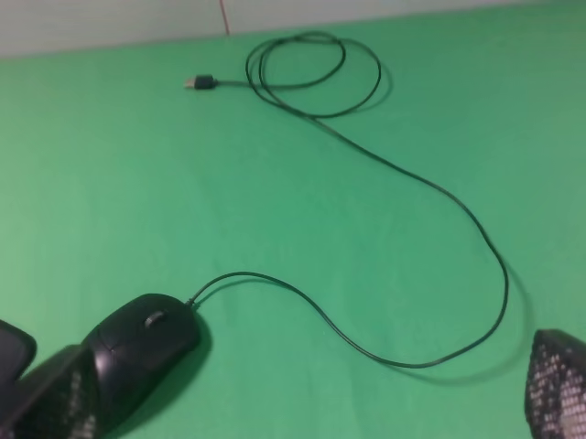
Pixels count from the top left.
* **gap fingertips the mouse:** 28.6 centimeters
